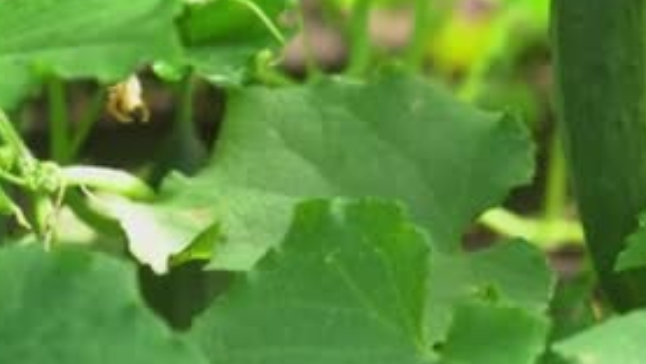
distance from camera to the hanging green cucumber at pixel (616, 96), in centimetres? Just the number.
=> 101.3
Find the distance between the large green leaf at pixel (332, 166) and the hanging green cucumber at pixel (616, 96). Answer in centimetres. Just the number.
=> 11.2
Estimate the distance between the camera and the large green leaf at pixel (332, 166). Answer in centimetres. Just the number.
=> 106.8
